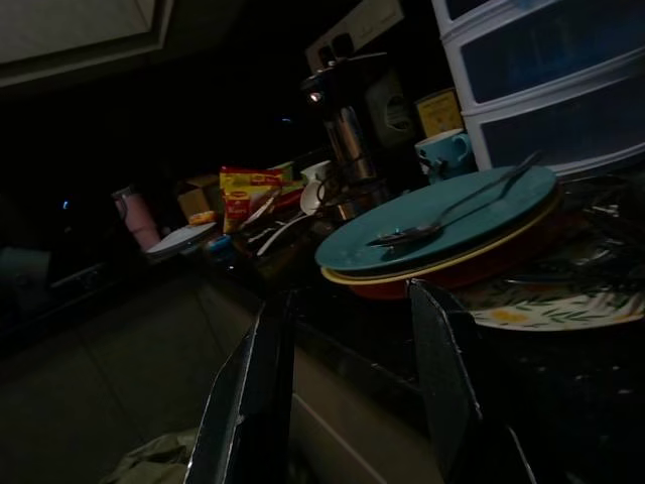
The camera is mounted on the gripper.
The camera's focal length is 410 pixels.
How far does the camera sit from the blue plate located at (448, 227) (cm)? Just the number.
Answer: 34.6
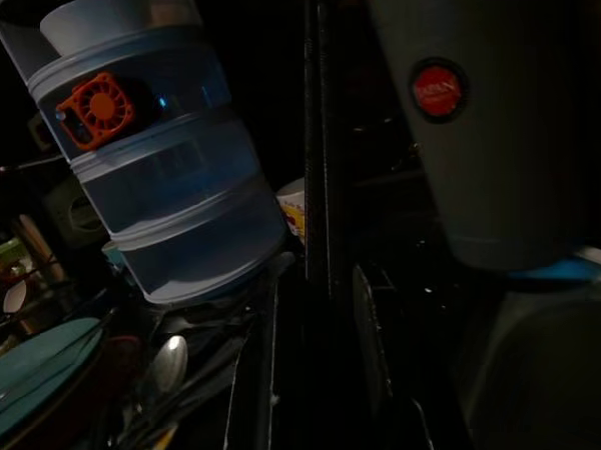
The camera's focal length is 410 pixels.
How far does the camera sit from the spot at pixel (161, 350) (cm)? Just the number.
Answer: 42.7
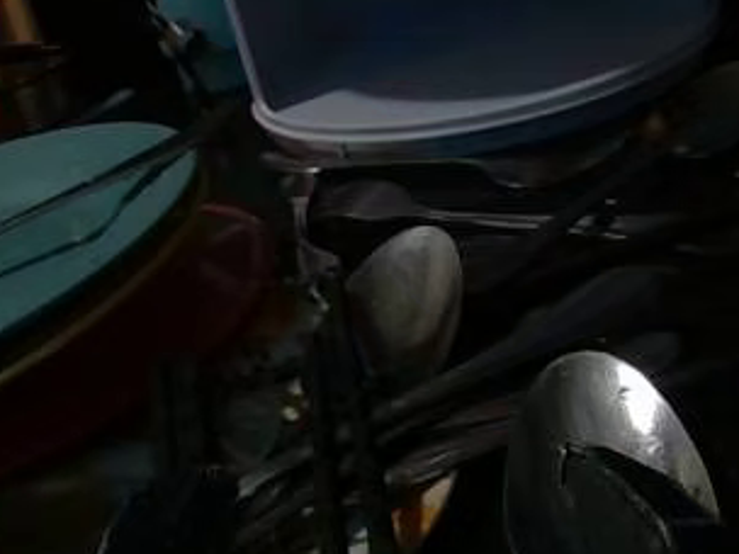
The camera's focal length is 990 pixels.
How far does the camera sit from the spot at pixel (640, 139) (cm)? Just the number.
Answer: 37.2
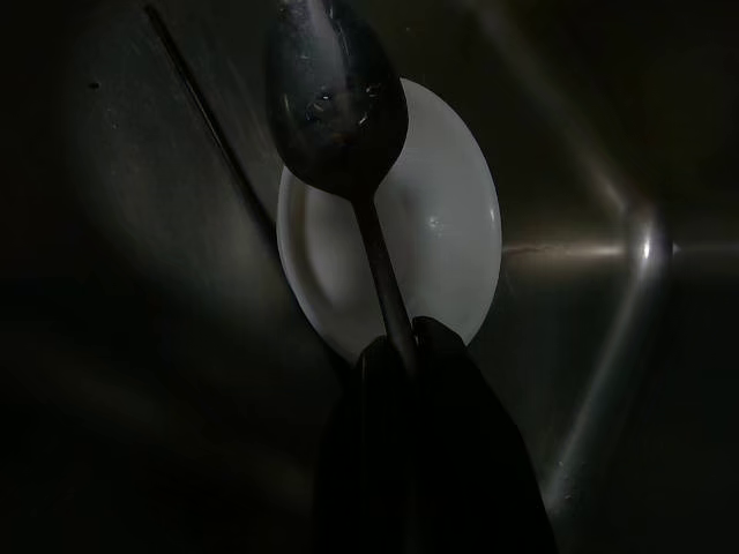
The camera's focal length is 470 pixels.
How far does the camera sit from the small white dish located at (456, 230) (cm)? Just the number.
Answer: 24.0
